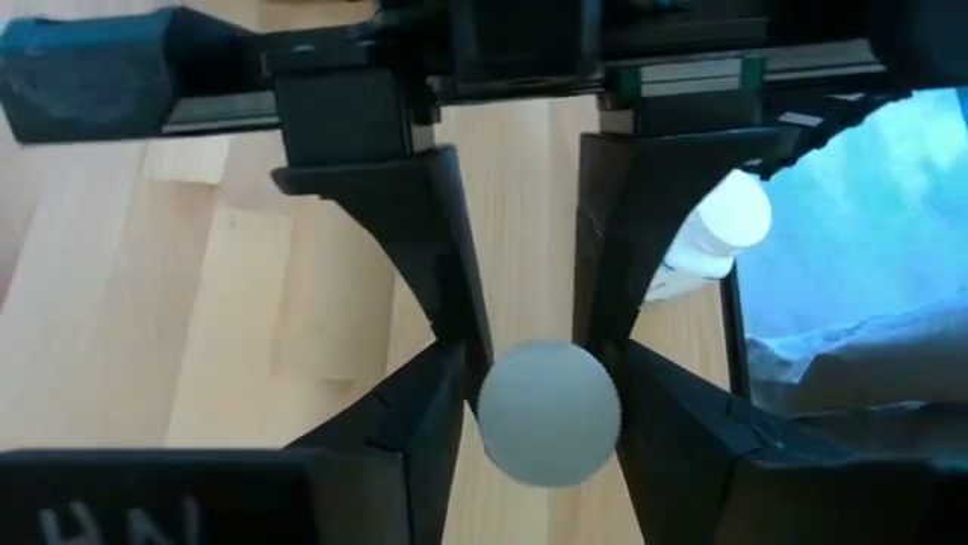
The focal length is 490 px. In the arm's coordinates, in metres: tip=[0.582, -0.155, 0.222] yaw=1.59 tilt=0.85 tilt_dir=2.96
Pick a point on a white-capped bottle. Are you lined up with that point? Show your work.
White-capped bottle: pixel (549, 412)
Going straight down, the gripper lands at: (533, 361)
Offset right in the image ≈ 0.002 m
Offset up in the image ≈ -0.012 m
Image right, in the arm's axes = (cos(yaw), sin(yaw)) = (cos(1.59), sin(1.59)) = (-0.019, 1.000)
Image up, in the arm's axes = (-sin(yaw), cos(yaw)) = (-1.000, -0.019)
Move = offset right · image right + offset up · image up = 0.002 · (-0.019, 1.000) + (-0.012) · (-1.000, -0.019) = (0.012, 0.002) m
Target = tip + move = (0.582, -0.155) + (0.012, 0.002) = (0.594, -0.153) m
Length of the move = √(0.012² + 0.002²) = 0.012 m
Lined up (within 0.02 m)? 0.012 < 0.02, so yes
